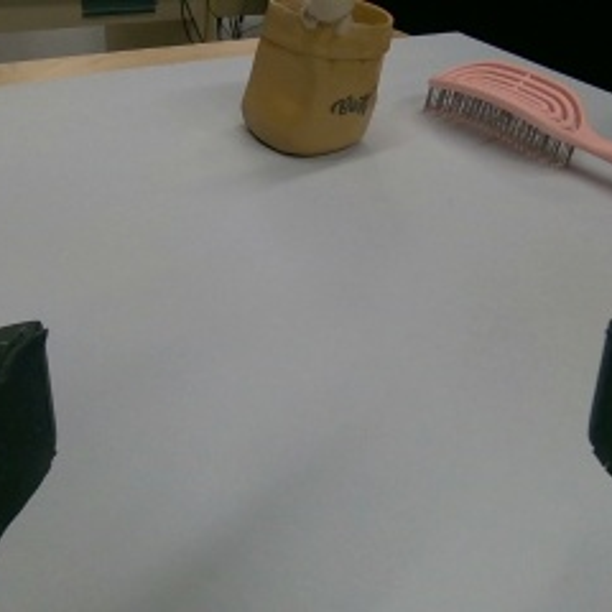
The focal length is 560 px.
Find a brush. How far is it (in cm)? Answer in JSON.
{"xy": [493, 95], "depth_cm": 38.4}
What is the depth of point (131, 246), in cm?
25.3
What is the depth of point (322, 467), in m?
0.18
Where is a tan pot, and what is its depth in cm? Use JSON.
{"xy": [317, 67], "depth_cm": 30.7}
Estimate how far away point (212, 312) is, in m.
0.23
